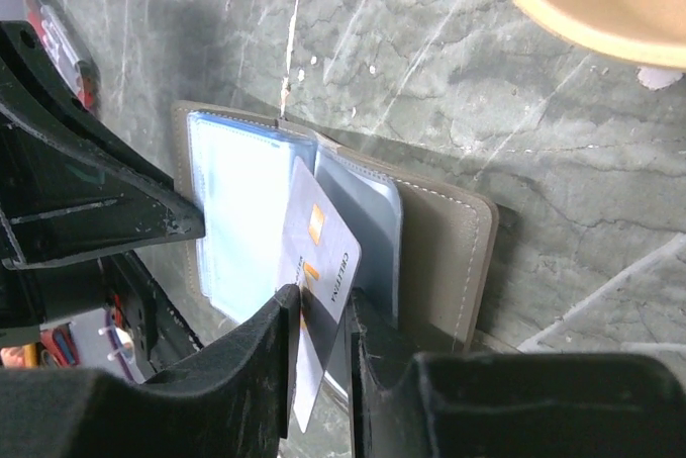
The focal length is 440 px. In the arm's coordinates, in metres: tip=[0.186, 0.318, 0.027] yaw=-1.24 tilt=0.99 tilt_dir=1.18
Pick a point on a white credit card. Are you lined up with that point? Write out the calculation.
White credit card: pixel (320, 250)
Going straight down, the gripper lands at: (322, 295)
Offset right in the image: about 0.003 m
Offset up in the image: about 0.018 m
Image right, in the arm's axes = (cos(yaw), sin(yaw)) = (cos(-1.24), sin(-1.24)) = (0.325, -0.946)
Image up, in the arm's axes = (-sin(yaw), cos(yaw)) = (0.946, 0.325)
Move = offset right * image right + offset up * image up = 0.003 * (0.325, -0.946) + 0.018 * (0.946, 0.325) = (0.018, 0.003) m
New position = tip + move = (0.186, 0.318) + (0.018, 0.003) = (0.204, 0.321) m
Distance to move = sqrt(0.018^2 + 0.003^2) = 0.018 m
Lined up (within 0.02 m)? 0.018 < 0.02, so yes
